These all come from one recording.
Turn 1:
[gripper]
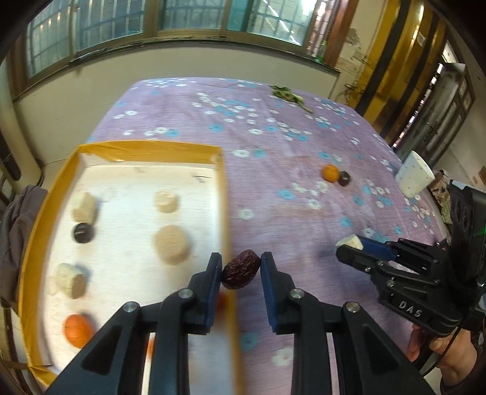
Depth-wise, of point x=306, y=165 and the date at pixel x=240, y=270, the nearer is the date at pixel x=240, y=270.
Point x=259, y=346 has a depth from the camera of 5.8 inches.
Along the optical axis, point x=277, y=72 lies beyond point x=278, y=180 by 29.3 inches.
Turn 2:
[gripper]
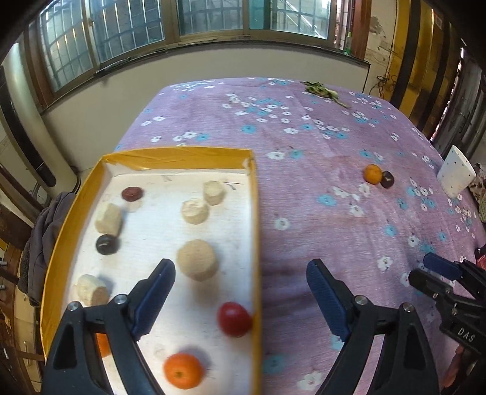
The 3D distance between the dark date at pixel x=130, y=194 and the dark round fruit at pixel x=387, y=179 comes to 14.9 inches.
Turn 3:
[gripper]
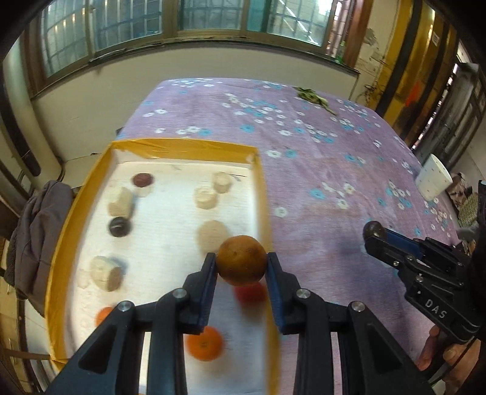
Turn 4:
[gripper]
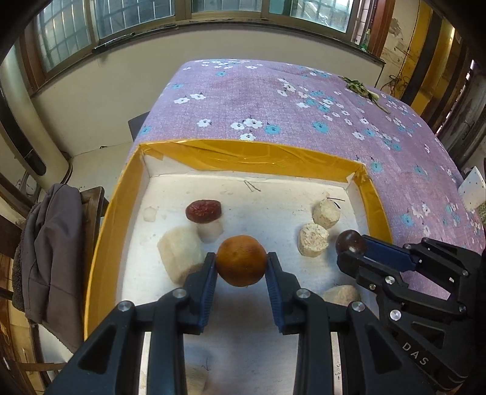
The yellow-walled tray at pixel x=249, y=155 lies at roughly 6.5 inches from the camera.
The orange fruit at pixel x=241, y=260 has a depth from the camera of 4.0 inches.
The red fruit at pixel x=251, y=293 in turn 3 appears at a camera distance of 6.2 inches.
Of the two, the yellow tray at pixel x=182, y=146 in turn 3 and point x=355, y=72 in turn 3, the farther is point x=355, y=72 in turn 3.
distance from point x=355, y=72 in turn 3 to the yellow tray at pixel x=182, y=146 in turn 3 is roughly 60.2 inches
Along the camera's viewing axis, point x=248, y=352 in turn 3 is 5.7 inches out.
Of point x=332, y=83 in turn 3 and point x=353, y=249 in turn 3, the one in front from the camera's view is point x=353, y=249 in turn 3.
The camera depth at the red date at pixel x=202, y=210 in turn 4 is 5.8 inches.
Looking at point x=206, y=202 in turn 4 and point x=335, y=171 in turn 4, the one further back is point x=335, y=171 in turn 4.
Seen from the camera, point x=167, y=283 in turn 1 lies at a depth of 6.6 inches.
